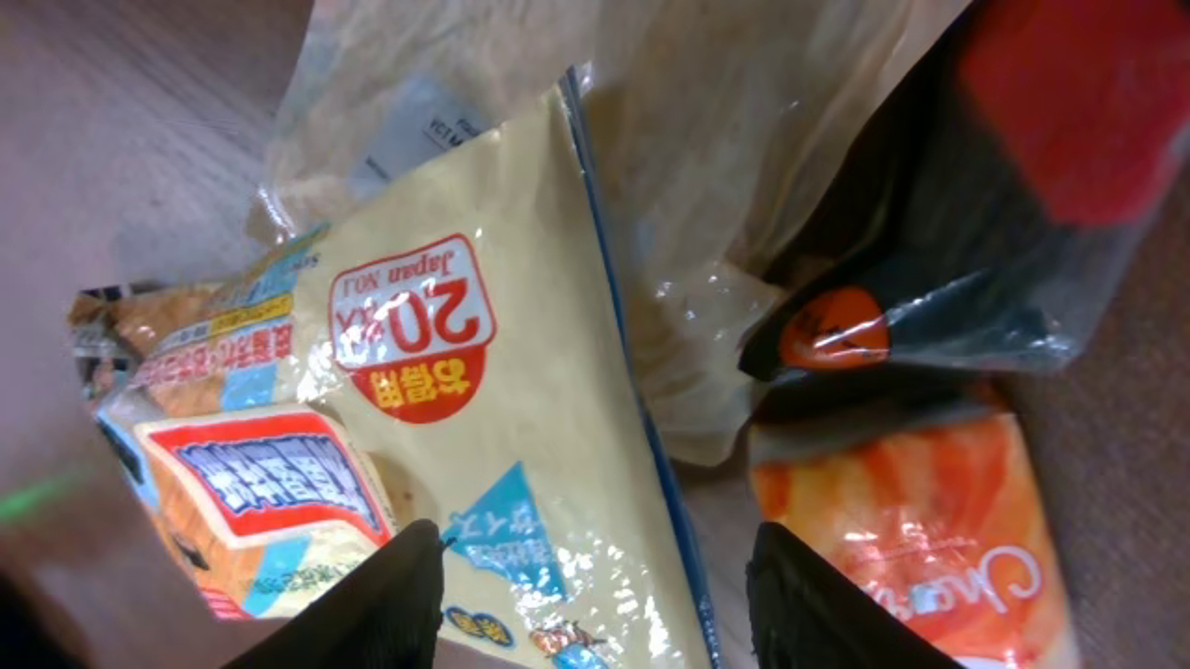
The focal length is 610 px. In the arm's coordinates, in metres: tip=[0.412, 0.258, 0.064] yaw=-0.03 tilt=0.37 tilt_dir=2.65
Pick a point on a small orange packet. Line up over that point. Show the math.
Small orange packet: at (912, 508)
Going straight down, the gripper lands at: (628, 485)
Offset right in the picture ≈ 0.052 m
Offset up in the picture ≈ -0.006 m
Picture right, in the arm's axes = (cos(yaw), sin(yaw)) = (cos(-0.03), sin(-0.03)) = (1.000, -0.030)
Picture up, in the arm's axes = (-sin(yaw), cos(yaw)) = (0.030, 1.000)
Move = offset right × picture right + offset up × picture up = 0.052 × (1.000, -0.030) + (-0.006) × (0.030, 1.000) = (0.052, -0.008) m
New position = tip + move = (0.412, 0.258) + (0.052, -0.008) = (0.464, 0.250) m
Distance to move = √(0.052² + (-0.008)²) = 0.053 m
Already lined up (within 0.02 m)? 0.053 ≥ 0.02, so no
